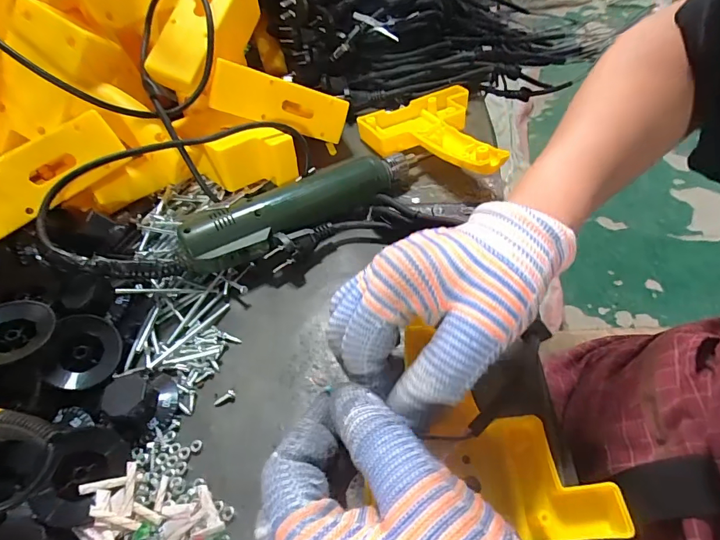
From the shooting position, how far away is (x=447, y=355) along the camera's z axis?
0.576 ft

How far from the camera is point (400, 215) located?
0.345 meters

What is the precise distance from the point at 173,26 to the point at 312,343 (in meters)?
0.294

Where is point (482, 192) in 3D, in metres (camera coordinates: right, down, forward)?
(0.114, -0.071, 0.391)

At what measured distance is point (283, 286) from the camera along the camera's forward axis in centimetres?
33.9

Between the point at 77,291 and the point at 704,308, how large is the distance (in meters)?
1.405

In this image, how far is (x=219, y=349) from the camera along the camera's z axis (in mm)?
302

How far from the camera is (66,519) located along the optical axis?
0.738 feet

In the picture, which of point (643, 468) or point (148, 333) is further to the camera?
point (148, 333)

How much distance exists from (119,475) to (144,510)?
27 mm

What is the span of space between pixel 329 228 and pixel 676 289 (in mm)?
1253

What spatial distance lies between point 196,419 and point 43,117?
27.8cm

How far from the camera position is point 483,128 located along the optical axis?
461mm

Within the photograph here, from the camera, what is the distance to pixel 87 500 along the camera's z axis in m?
0.234

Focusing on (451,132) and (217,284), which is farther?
(451,132)

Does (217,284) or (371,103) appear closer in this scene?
(217,284)

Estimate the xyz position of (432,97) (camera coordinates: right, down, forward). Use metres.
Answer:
(0.080, -0.191, 0.468)

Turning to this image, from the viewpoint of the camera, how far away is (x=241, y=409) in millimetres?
277

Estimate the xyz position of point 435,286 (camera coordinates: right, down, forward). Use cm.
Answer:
(3.3, 0.7, 18.4)

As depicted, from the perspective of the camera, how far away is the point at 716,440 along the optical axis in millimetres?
230

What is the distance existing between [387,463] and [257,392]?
0.526 ft

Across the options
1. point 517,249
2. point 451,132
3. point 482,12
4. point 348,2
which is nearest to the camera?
point 517,249

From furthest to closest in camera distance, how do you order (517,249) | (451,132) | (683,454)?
(451,132), (683,454), (517,249)
